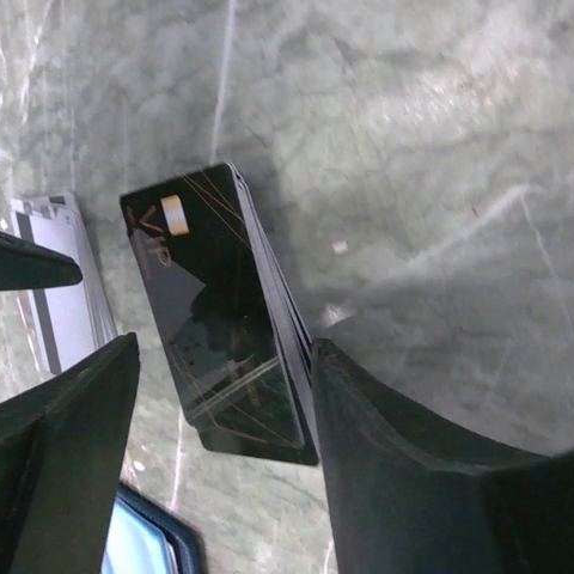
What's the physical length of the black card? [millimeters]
92 mm
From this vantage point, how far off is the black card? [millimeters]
161 mm
